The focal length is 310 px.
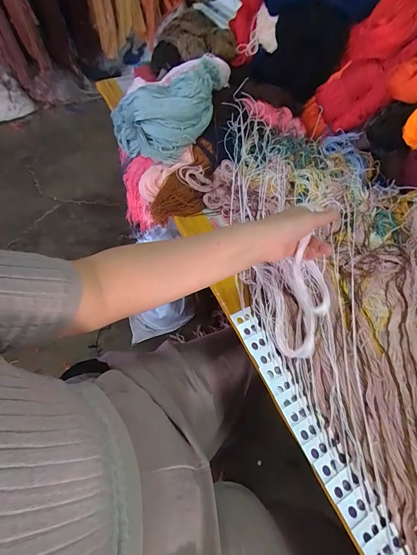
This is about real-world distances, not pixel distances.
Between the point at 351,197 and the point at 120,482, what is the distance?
1.856 feet

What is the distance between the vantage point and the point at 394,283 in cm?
48.5

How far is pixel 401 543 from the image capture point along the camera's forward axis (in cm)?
33.9

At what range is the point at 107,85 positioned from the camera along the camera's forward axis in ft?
3.147

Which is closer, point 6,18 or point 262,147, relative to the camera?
point 262,147

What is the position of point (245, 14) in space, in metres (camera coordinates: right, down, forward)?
(0.099, -0.699, 0.814)

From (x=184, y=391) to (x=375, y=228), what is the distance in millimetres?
439

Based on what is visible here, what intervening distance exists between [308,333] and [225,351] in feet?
0.751

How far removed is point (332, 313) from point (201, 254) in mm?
240

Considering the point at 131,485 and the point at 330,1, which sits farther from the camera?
the point at 330,1

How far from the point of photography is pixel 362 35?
0.556 metres

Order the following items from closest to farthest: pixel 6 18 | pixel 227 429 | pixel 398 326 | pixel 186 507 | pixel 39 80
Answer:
pixel 186 507
pixel 398 326
pixel 227 429
pixel 6 18
pixel 39 80

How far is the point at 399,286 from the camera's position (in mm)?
483

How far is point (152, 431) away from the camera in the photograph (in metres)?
0.425

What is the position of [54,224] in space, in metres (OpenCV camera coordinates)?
(-0.841, -0.291, 1.679)

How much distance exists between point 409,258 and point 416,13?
44.7 cm

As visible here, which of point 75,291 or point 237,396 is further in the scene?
point 237,396

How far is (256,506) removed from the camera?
0.512 metres

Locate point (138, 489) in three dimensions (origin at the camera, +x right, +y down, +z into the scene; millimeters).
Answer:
(-81, 249, 359)

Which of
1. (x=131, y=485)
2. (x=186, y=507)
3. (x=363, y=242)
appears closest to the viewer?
(x=131, y=485)

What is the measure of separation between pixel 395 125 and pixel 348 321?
0.352 m

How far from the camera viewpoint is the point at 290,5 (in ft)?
2.286

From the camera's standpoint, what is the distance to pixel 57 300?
0.970 feet
